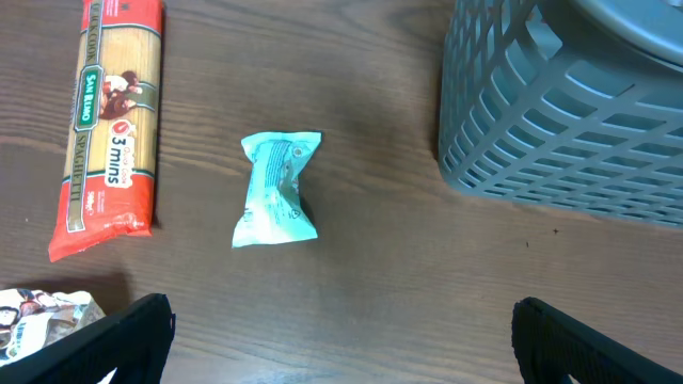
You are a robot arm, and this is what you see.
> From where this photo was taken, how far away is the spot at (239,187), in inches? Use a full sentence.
The camera depth at the spot at (239,187) is 14.7 inches.
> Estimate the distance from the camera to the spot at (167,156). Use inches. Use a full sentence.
The photo places the spot at (167,156) at a depth of 14.9 inches.
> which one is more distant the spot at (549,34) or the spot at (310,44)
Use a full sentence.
Between the spot at (549,34) and the spot at (310,44), the object deeper in the scene is the spot at (310,44).
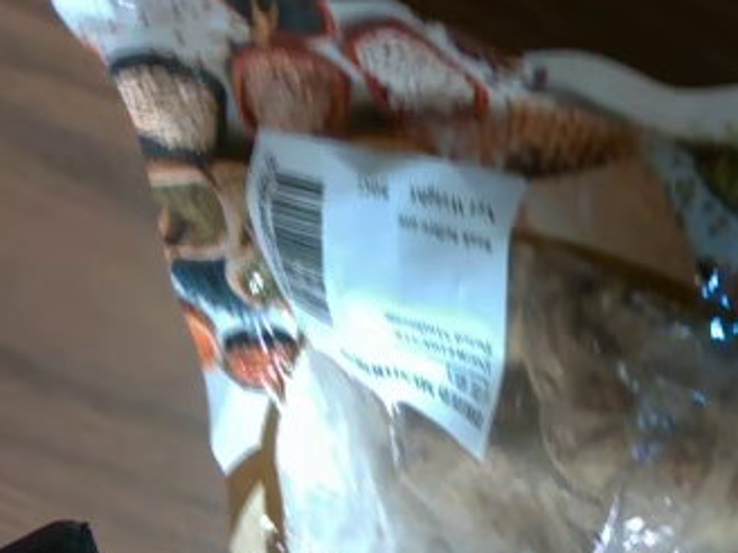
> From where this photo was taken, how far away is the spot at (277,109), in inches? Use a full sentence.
The camera depth at the spot at (277,109) is 4.5 inches.
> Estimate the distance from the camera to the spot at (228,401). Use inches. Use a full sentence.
The photo places the spot at (228,401) at a depth of 5.7 inches.
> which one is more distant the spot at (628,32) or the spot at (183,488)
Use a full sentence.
Between the spot at (628,32) and the spot at (183,488), the object deeper in the scene is the spot at (183,488).
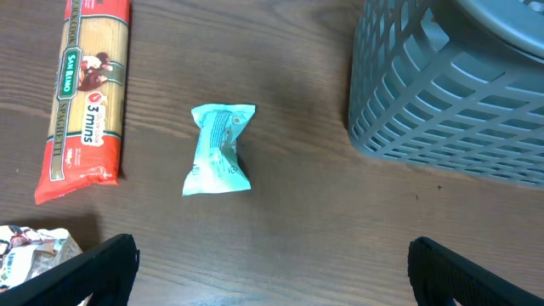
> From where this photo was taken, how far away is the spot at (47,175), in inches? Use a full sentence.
The camera depth at the spot at (47,175) is 12.7 inches.
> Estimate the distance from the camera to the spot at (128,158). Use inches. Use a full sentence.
The photo places the spot at (128,158) at a depth of 14.2 inches.
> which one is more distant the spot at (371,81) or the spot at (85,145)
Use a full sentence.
Between the spot at (371,81) and the spot at (85,145), the object deeper in the scene is the spot at (85,145).
